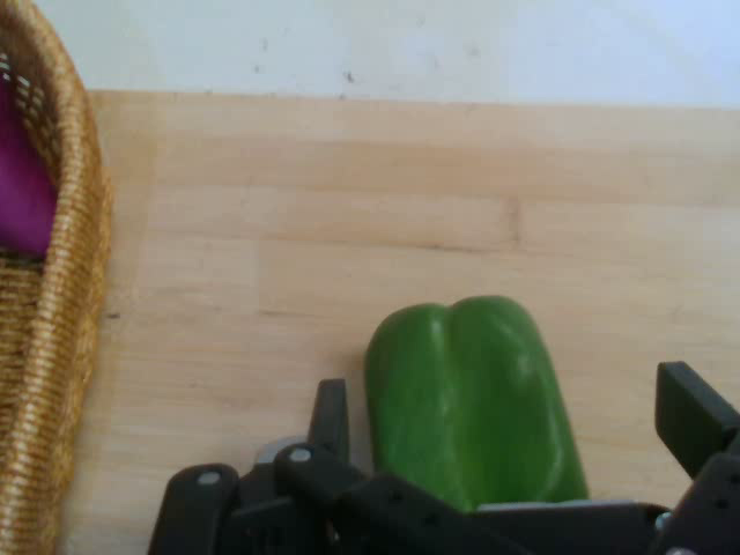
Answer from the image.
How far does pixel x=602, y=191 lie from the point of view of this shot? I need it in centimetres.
29.6 centimetres
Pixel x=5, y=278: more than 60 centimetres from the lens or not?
no
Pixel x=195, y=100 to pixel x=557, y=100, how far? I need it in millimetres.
164 millimetres
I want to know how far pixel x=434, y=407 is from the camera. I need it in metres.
0.220 metres
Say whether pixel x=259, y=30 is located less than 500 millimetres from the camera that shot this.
yes
